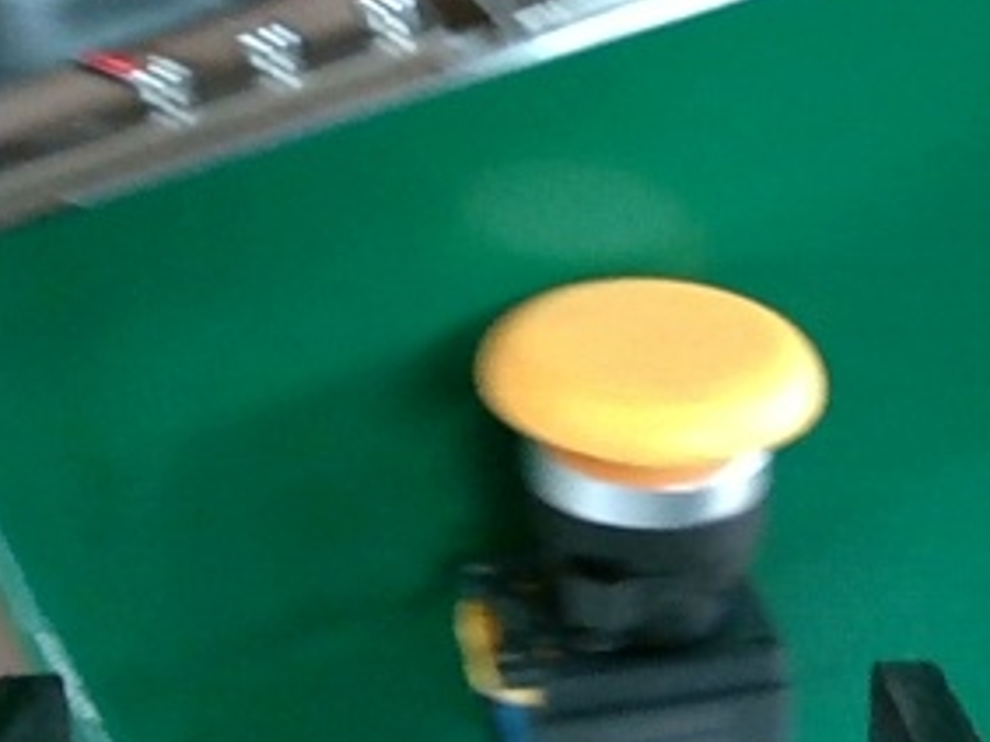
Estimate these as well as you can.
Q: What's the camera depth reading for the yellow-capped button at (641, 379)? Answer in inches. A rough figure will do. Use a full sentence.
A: From where the picture was taken, the yellow-capped button at (641, 379) is about 6 inches away.
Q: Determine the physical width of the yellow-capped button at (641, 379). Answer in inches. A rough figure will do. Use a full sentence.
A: The width of the yellow-capped button at (641, 379) is 1 inch.
